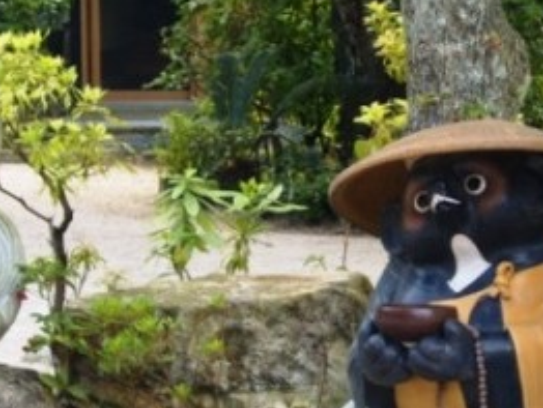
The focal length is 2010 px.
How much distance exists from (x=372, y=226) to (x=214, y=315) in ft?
4.46

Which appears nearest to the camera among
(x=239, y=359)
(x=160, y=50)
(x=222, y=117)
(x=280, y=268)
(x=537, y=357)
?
(x=537, y=357)

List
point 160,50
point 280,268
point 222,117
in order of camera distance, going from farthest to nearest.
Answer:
point 160,50 → point 222,117 → point 280,268

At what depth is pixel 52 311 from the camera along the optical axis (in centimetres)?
691

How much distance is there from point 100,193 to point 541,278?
9.74 metres

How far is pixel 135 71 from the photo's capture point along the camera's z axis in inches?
760

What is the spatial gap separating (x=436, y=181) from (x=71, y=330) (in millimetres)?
2013

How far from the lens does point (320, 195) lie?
1272 cm

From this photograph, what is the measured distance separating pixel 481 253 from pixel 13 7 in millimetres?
12484

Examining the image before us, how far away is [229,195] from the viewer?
7.03 meters

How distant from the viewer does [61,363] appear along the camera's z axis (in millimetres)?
6933

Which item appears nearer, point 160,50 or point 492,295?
point 492,295

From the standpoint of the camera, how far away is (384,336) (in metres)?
5.01

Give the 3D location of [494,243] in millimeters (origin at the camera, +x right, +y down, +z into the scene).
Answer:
(566, 100, 5116)

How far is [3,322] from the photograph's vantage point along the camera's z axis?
6.76 meters

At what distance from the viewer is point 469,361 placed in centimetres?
493

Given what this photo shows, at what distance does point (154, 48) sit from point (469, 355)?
14.7 metres

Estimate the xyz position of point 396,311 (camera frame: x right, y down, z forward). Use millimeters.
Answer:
(310, 267, 4974)

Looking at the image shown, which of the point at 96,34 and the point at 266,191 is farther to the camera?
the point at 96,34

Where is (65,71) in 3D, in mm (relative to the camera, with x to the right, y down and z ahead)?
(-696, -448, 6794)

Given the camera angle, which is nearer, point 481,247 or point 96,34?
point 481,247

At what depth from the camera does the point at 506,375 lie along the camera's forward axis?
4.93m

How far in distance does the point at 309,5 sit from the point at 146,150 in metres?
2.79
